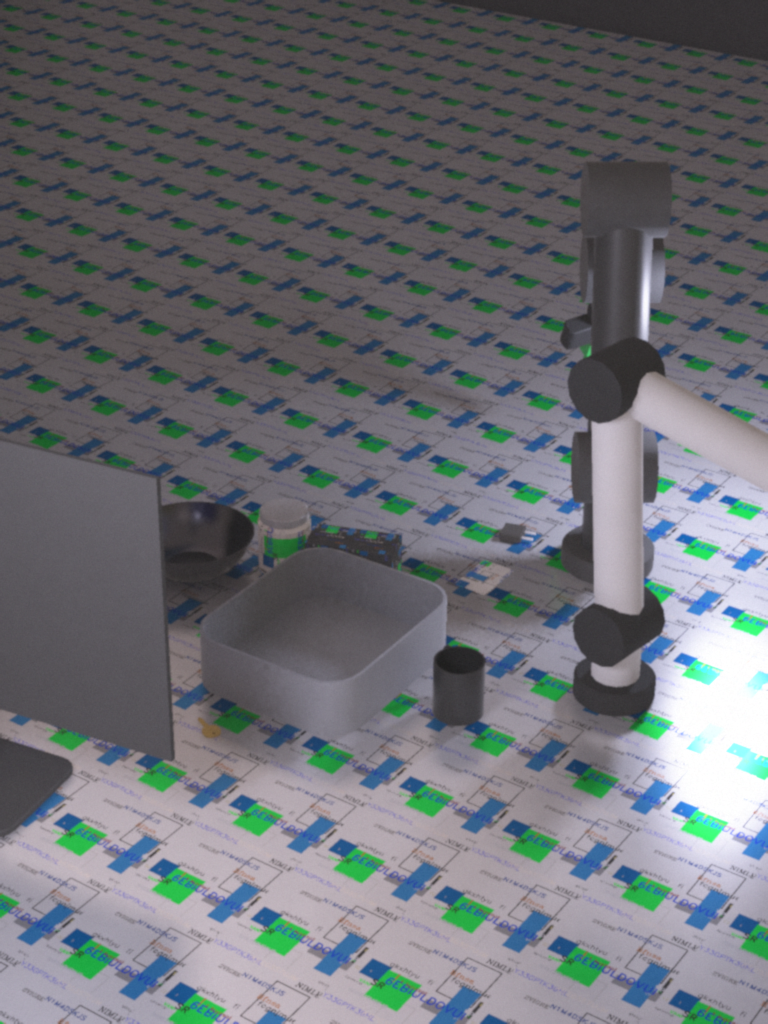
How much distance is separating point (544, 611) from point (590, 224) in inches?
22.11

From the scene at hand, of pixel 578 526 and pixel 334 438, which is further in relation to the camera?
pixel 334 438

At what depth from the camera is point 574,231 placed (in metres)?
4.189

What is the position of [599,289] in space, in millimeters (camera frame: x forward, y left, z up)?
(2786, -307, 317)

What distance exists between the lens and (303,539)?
288.6 centimetres

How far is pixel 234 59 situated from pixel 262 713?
121.18 inches

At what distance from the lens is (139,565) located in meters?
2.183

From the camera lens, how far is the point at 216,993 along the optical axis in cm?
214.9

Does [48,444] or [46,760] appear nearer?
[46,760]

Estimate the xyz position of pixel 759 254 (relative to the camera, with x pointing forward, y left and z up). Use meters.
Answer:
(4.082, -0.785, 0.538)

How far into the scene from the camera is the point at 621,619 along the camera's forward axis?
8.380 feet

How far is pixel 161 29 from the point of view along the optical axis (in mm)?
5548

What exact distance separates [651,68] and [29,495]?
11.326 ft

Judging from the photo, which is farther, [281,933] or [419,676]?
[419,676]

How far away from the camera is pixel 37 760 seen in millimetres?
2503

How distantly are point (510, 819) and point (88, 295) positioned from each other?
1.807 m

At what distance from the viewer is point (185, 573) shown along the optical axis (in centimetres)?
285.2
